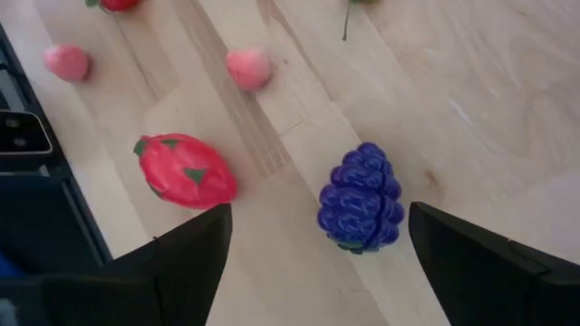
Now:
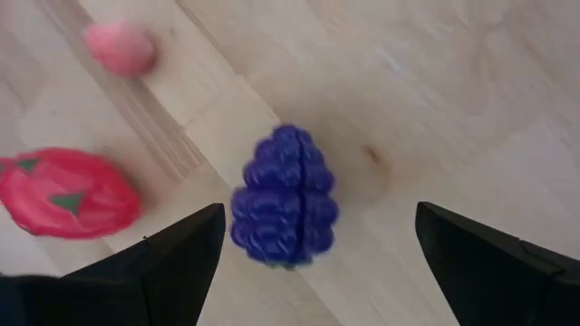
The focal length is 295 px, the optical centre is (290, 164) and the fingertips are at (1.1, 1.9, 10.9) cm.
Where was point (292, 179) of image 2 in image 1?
[374, 183]
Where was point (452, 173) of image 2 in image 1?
[497, 200]
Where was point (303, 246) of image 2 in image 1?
[377, 235]
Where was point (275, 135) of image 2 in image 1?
[361, 149]
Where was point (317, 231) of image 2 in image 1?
[390, 225]
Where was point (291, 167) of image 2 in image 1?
[374, 173]
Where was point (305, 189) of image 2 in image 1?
[382, 192]
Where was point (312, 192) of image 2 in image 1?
[387, 195]
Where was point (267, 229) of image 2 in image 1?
[352, 216]
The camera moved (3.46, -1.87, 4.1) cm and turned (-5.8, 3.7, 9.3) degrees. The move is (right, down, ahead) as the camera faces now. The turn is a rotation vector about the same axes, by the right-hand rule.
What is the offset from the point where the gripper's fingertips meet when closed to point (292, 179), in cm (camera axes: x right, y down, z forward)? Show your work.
Match in image 1: (374, 183)
Lens distortion: small
Corrected for the turn = (374, 183) rotated by (5.8, -3.7, -9.3) degrees = (353, 141)
Shift in x = 353 - 292 = 61 px
Pixels from centre = 353 - 290 = 63 px
Depth = (focal length * move right - pixels from centre * move ahead) / shift = (295 * 3.46 - 63 * 4.1) / 61 = (1020.7 - 258.3) / 61 = 762.4 / 61 = 12.5 cm
Right of the camera = (x - centre x) * depth / focal length = (292 - 290) * 12.5 / 295 = 0.1 cm
Down from the camera = (y - centre y) * depth / focal length = (179 - 164) * 12.5 / 295 = 0.6 cm
From the fingertips = (right, down, depth) - fingertips = (0.1, 0.6, 12.5) - (1.1, 1.9, 10.9) = (-1.0, -1.3, 1.6) cm
Between the fingers? no
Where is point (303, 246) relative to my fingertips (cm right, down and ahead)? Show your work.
Match in image 1: (377, 235)
Lens distortion: small
Corrected for the turn = (377, 235) rotated by (5.8, -3.7, -9.3) degrees = (363, 190)
Shift in x = 363 - 303 = 60 px
Pixels from centre = 363 - 290 = 73 px
Depth = (focal length * move right - pixels from centre * move ahead) / shift = (295 * 3.46 - 73 * 4.1) / 60 = (1020.7 - 299.3) / 60 = 721.4 / 60 = 12.0 cm
Right of the camera = (x - centre x) * depth / focal length = (303 - 290) * 12.0 / 295 = 0.5 cm
Down from the camera = (y - centre y) * depth / focal length = (246 - 164) * 12.0 / 295 = 3.3 cm
From the fingertips = (right, down, depth) - fingertips = (0.5, 3.3, 12.0) - (1.1, 1.9, 10.9) = (-0.6, 1.4, 1.1) cm
Between the fingers? maybe
